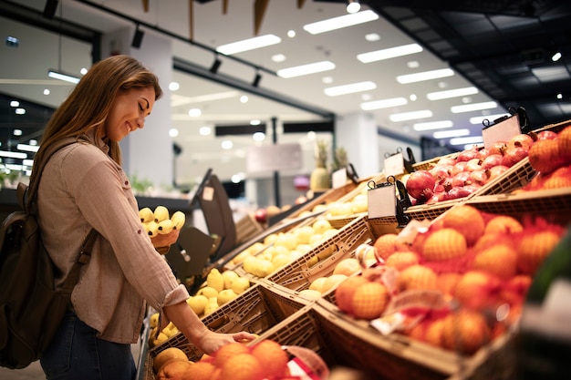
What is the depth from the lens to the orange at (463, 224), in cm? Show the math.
Edge pixels: (449, 210), (482, 234)
Physical span across the view ≈ 10.4 cm
Span in pixels = √((482 − 449)² + (234 − 210)²) = 41 px
Focal length ≈ 440 px
Distance = focal length × physical span ÷ span in pixels = 440 × 10.4 ÷ 41 = 111.6 cm
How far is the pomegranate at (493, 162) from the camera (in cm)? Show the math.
Edge pixels: (481, 165), (502, 156)
Physical span across the view ≈ 9.2 cm
Span in pixels = √((502 − 481)² + (165 − 156)²) = 23 px
Distance = focal length × physical span ÷ span in pixels = 440 × 9.2 ÷ 23 = 176.0 cm
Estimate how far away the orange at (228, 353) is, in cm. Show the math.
Edge pixels: (214, 363), (247, 346)
Physical span across the view ≈ 9.8 cm
Span in pixels = √((247 − 214)² + (363 − 346)²) = 37 px
Distance = focal length × physical span ÷ span in pixels = 440 × 9.8 ÷ 37 = 116.5 cm
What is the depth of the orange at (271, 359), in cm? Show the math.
Edge pixels: (261, 341), (283, 376)
Physical span across the view ≈ 10.5 cm
Span in pixels = √((283 − 261)² + (376 − 341)²) = 41 px
Distance = focal length × physical span ÷ span in pixels = 440 × 10.5 ÷ 41 = 112.7 cm
